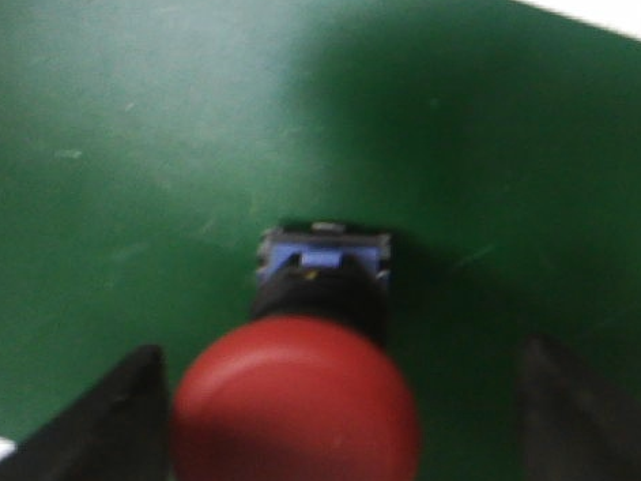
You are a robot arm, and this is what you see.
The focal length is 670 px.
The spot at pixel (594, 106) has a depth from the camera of 6 in.
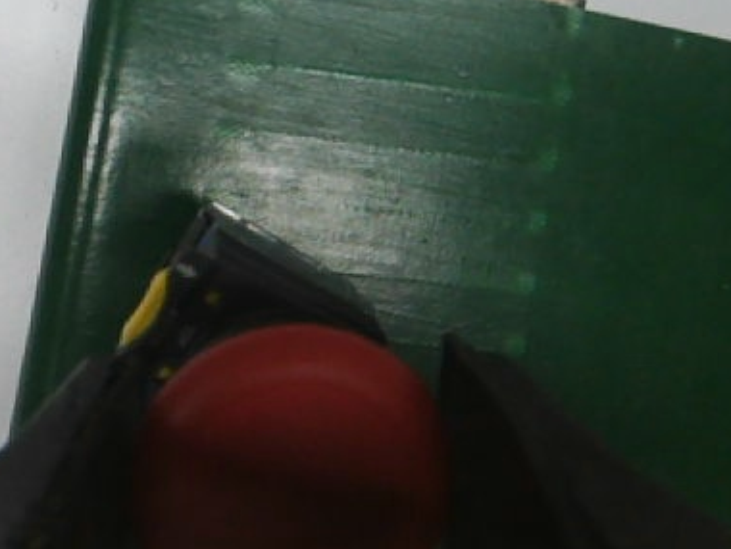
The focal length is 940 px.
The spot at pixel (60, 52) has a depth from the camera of 10 in.
